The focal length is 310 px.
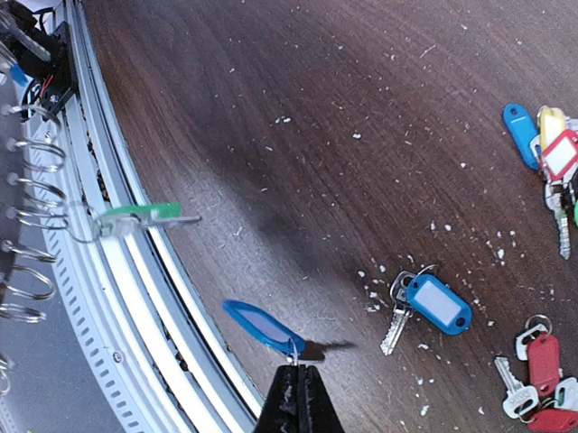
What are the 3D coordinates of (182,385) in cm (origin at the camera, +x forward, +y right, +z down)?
(20.4, -8.6, 13.4)

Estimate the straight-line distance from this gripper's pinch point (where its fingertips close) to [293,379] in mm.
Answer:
12

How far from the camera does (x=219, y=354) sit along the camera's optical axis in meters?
0.199

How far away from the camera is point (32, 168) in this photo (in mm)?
291

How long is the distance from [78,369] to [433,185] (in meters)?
0.359

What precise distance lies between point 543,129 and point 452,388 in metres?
0.182

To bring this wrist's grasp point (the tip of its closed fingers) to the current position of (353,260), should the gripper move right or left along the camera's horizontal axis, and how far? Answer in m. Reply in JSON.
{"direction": "right", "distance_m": 0.036}

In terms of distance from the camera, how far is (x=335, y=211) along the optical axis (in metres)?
0.192

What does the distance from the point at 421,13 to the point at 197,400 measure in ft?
1.146

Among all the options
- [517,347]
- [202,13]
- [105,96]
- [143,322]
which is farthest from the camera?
[105,96]

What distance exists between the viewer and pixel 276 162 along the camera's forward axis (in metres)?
0.206

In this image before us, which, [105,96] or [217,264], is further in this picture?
[105,96]

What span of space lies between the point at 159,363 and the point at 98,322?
75 millimetres

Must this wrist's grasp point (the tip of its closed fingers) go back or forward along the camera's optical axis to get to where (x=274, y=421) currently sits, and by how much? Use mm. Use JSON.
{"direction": "back", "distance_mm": 31}

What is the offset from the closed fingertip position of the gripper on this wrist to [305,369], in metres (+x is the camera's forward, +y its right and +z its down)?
(-0.006, 0.002, -0.007)

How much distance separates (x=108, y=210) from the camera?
0.788ft

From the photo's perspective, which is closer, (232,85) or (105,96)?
(232,85)

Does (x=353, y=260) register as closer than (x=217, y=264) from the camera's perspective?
Yes

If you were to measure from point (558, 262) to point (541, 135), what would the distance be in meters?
0.086

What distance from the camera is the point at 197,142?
22.6 cm

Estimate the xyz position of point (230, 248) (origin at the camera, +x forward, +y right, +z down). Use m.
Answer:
(0.207, -0.043, 0.024)

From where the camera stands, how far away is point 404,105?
0.188 metres

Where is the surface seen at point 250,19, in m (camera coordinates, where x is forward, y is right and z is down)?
(0.231, -0.037, -0.171)

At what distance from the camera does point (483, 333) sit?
0.157 m

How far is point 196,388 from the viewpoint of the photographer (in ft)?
0.662

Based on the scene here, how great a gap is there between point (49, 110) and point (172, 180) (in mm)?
247

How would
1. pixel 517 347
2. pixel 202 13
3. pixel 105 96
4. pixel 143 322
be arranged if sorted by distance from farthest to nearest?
pixel 105 96, pixel 202 13, pixel 143 322, pixel 517 347
